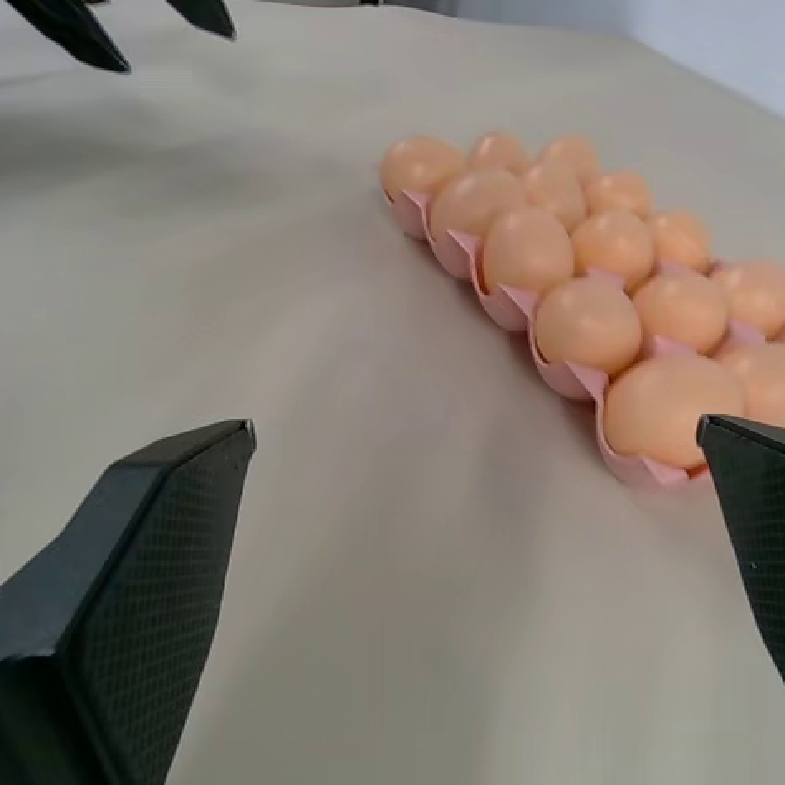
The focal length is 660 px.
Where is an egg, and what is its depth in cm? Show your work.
Location: (658, 403)
Opposite edges: (661, 462), (685, 357)
Span in the image = √((685 - 661)² + (462 - 357)²) = 108 px
Actual span ≈ 3.8 cm
Depth = focal length · actual span / span in the image = 660 · 3.8 / 108 = 23.2 cm
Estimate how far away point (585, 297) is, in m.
0.246
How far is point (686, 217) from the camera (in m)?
0.324
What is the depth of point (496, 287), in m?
0.271
